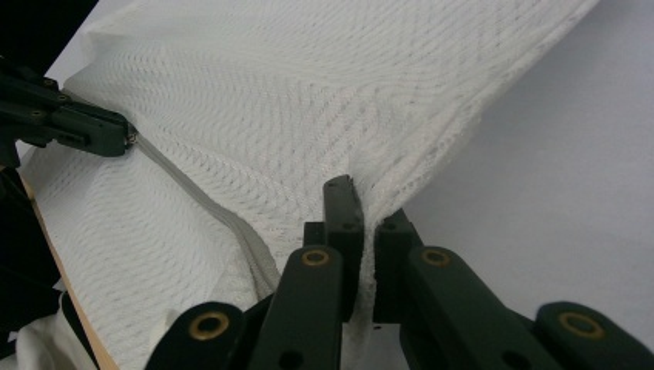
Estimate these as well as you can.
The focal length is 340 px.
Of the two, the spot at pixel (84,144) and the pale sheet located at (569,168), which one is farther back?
The spot at pixel (84,144) is the more distant one.
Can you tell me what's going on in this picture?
Two dark robot grippers are handling a white mesh fabric item with a grey zipper, one pinching its edge up close and the other at the zipper on the left.
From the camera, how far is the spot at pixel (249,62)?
Somewhere near 0.188 metres.
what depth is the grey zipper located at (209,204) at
Around 0.166 metres.
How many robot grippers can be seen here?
Two grippers
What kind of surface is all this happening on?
A plain, pale surface
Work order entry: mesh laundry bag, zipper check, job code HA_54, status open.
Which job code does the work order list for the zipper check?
The job code listed is HA_54.
